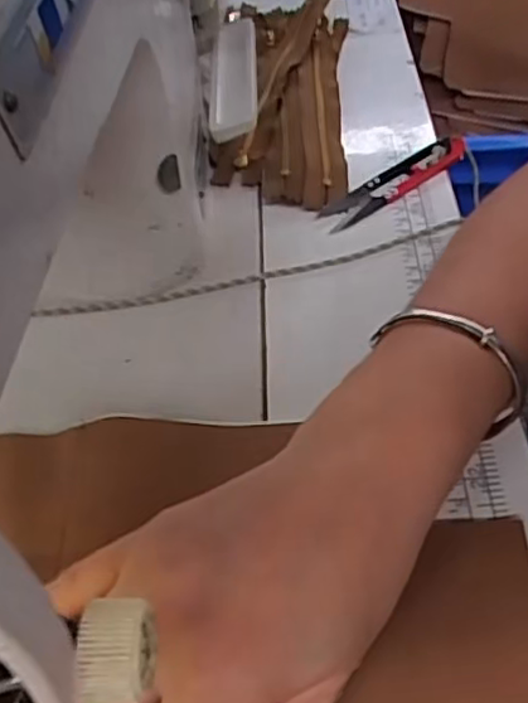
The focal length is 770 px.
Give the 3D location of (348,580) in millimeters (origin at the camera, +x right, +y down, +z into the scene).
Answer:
(25, 67, 224)

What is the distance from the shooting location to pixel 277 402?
344 mm

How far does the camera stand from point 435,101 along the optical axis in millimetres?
638

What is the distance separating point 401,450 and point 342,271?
0.174 m

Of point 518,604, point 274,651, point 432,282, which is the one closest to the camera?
point 274,651

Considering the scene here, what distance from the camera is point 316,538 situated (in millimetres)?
225

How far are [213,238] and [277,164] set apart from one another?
0.243 feet

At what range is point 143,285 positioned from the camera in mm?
390

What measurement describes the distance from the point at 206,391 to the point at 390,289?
0.110 meters

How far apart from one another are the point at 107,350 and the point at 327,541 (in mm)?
186

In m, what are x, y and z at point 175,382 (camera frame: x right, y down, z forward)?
(-0.041, 0.014, 0.358)

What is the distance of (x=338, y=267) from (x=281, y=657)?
9.16 inches

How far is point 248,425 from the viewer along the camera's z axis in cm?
34.0

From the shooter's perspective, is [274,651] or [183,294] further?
[183,294]

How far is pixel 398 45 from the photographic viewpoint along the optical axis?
580 mm

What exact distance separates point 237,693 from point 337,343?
0.632 feet

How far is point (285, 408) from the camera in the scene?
1.119 feet

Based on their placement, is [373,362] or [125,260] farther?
[125,260]

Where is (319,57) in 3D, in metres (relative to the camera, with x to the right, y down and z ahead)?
(0.038, -0.203, 0.528)

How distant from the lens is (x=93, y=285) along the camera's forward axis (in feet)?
1.266

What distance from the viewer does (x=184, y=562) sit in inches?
8.88

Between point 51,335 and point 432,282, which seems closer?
point 432,282

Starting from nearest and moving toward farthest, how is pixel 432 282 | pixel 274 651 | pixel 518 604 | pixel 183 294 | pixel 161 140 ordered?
pixel 274 651 → pixel 518 604 → pixel 432 282 → pixel 161 140 → pixel 183 294
